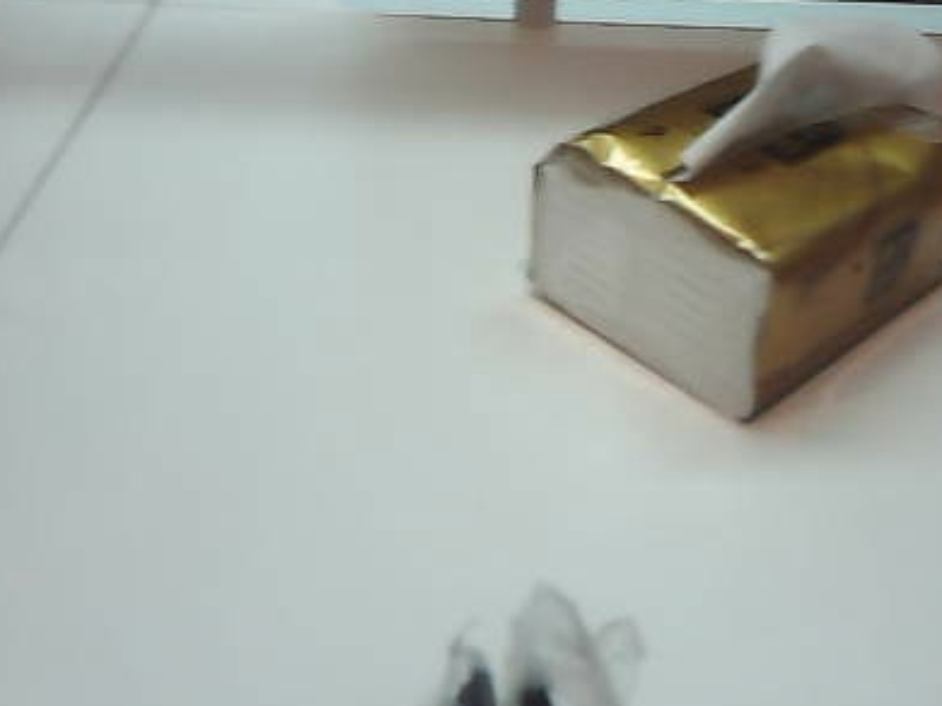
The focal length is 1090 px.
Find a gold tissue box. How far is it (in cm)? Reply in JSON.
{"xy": [735, 276], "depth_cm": 31.8}
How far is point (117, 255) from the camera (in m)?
0.388
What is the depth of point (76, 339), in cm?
34.7
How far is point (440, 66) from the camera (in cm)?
55.0
